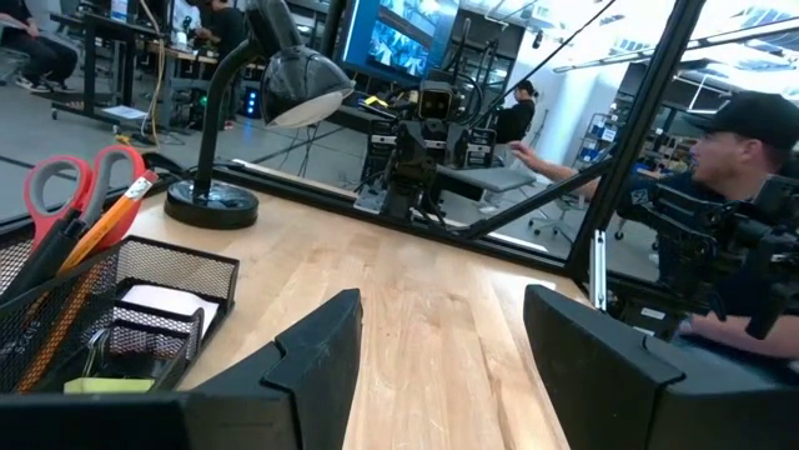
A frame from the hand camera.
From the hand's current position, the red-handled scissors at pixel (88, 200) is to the left.
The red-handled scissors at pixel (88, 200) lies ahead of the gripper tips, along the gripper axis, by 15.9 centimeters.
